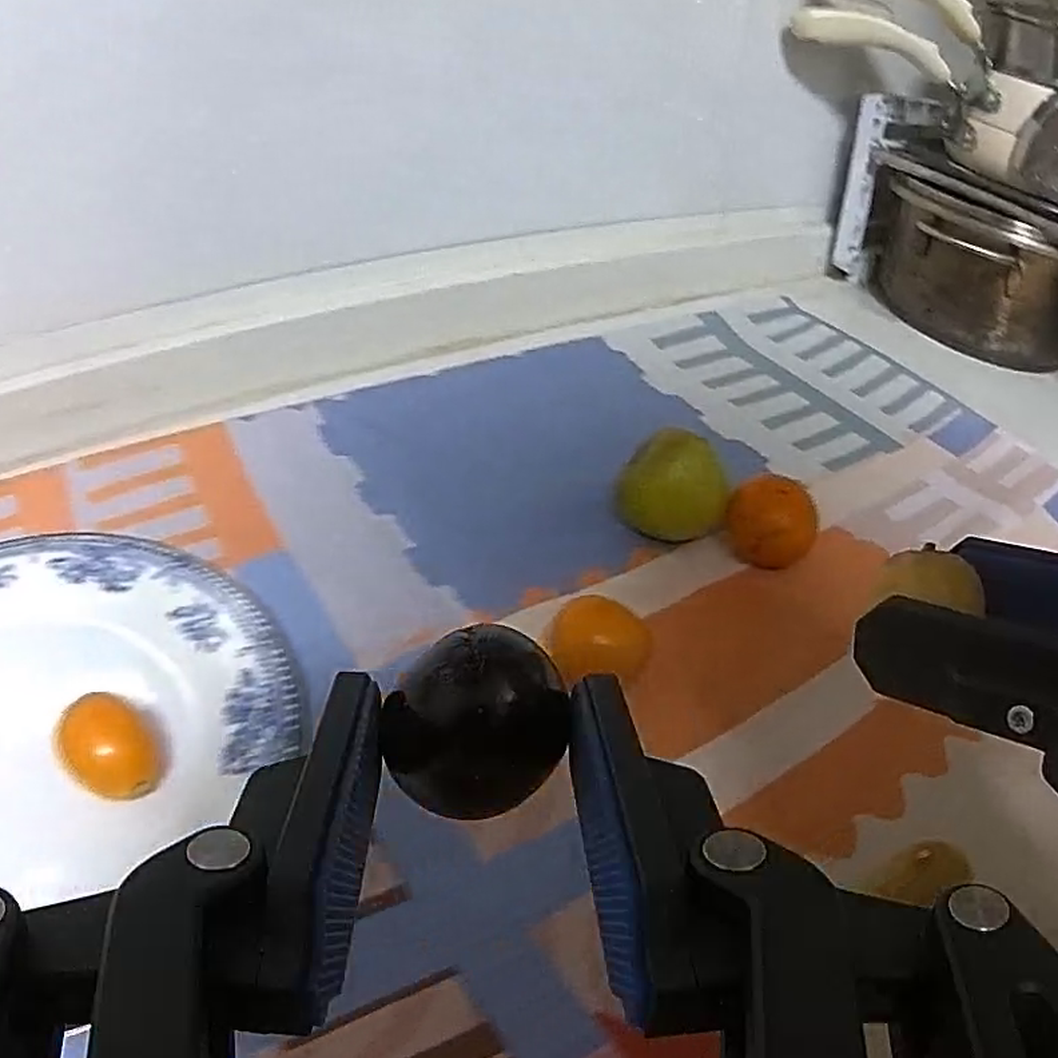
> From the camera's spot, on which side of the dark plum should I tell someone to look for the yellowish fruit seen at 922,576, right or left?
Right
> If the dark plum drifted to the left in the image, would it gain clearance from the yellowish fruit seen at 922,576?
Yes
